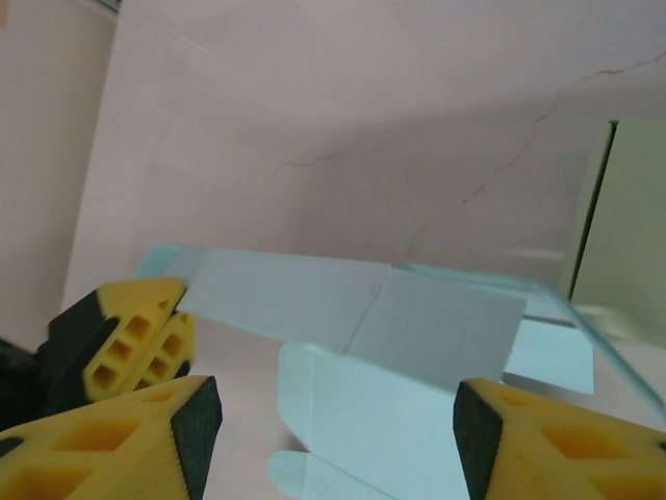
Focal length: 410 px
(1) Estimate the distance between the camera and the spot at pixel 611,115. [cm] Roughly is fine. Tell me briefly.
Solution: Roughly 24 cm.
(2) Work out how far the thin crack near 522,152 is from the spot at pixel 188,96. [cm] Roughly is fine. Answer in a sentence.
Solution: That's roughly 39 cm.
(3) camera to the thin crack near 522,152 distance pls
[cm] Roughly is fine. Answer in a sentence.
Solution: The camera is 26 cm from the thin crack near 522,152.
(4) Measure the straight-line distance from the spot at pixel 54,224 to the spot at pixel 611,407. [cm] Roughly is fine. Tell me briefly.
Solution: Best guess: 73 cm.
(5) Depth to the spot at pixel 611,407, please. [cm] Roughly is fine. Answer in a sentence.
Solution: It's about 22 cm away.
